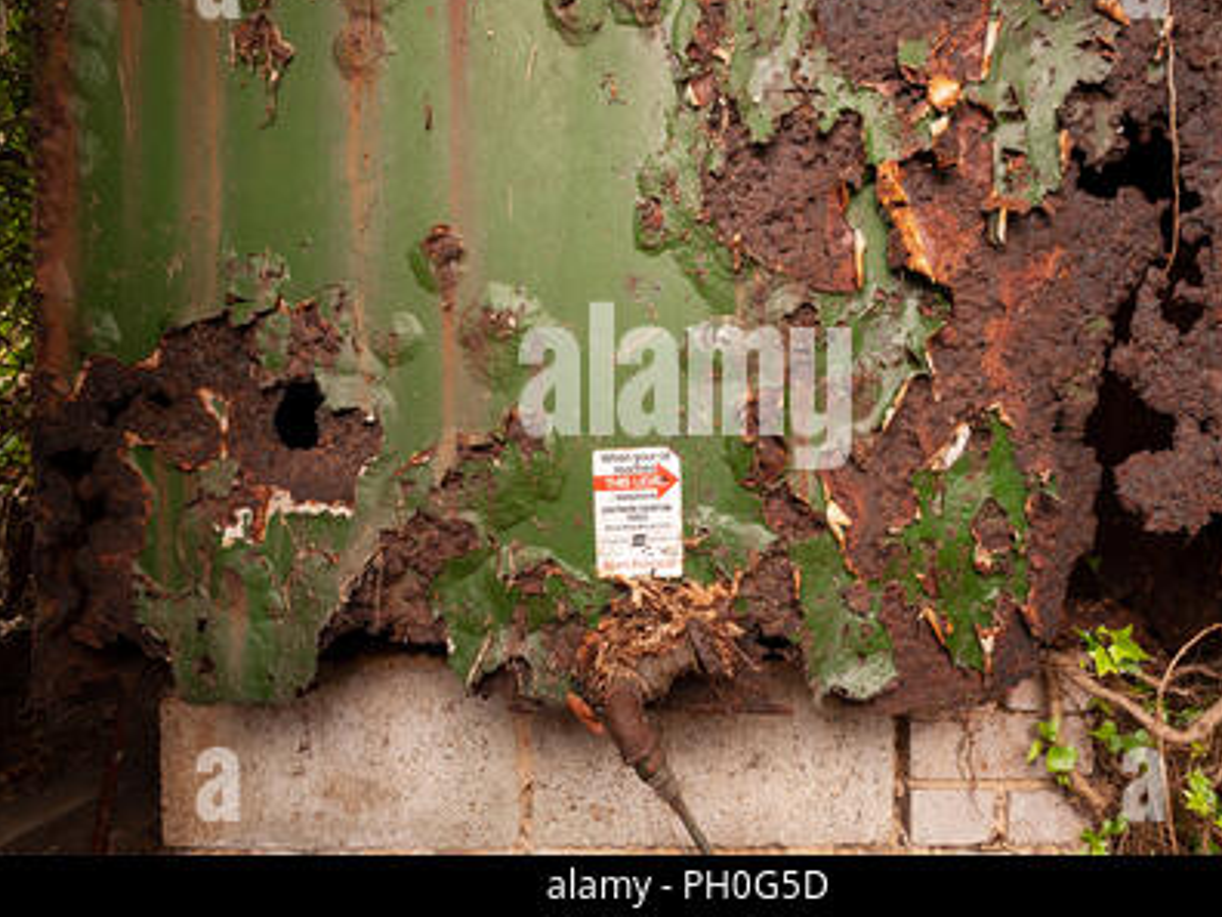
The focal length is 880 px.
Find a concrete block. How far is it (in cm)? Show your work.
Location: (723, 779)
Edge pixels: (535, 791), (893, 770)
Apparent span = √((893 - 535)² + (791 - 770)²) = 359 px
Physical span ≈ 44.0 cm
Distance = focal length × physical span / apparent span = 880 × 44.0 / 359 = 107.9 cm
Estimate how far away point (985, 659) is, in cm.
92.2
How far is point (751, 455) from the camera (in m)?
0.914
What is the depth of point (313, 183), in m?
0.910
